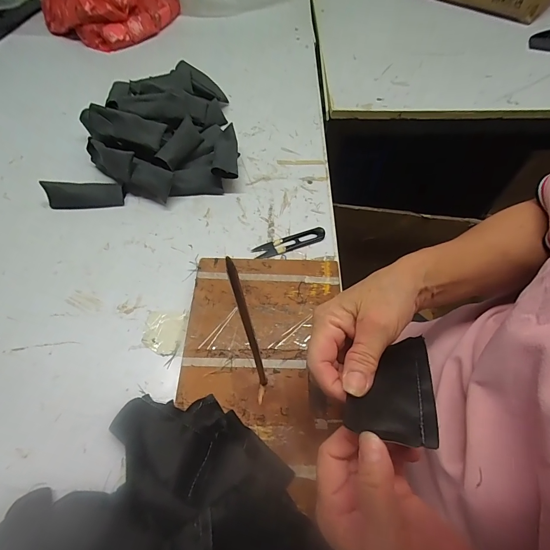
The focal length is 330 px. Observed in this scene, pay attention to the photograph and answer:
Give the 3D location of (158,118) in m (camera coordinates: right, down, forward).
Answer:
(-0.175, -0.236, 0.491)

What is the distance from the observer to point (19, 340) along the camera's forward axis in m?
0.38

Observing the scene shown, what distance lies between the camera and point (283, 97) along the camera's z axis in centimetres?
62.6

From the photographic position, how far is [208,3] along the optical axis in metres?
0.78

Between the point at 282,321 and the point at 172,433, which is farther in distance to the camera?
the point at 282,321

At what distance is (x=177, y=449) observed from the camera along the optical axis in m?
0.29

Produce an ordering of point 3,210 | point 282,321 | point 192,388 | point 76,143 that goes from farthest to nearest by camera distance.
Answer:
point 76,143 > point 3,210 > point 282,321 > point 192,388

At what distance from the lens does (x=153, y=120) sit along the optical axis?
0.49 meters

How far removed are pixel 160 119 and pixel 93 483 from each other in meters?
0.47

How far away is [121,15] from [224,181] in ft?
1.76

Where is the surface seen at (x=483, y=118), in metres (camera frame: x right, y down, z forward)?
(0.389, -0.292, 0.609)

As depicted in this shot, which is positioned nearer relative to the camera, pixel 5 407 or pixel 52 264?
pixel 5 407

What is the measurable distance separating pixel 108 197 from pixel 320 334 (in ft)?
1.32

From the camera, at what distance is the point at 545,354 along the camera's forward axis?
207 mm

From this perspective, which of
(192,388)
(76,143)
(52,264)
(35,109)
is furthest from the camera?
(35,109)

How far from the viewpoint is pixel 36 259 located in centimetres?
43.5

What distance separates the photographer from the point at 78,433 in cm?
32.6

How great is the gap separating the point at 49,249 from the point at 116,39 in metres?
0.54

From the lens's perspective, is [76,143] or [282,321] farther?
[76,143]

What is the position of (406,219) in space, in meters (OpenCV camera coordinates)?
(0.333, -0.140, 0.826)

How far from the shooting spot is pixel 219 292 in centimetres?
39.5

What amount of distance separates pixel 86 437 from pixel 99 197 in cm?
32.4

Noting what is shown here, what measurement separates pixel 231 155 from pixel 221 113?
5.39 inches
